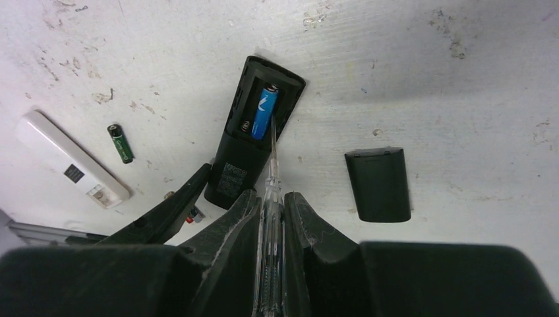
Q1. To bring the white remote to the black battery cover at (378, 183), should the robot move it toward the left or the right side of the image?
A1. Right

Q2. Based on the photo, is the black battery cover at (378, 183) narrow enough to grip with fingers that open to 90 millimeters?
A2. Yep

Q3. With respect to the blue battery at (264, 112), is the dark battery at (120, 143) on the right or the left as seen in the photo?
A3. Left

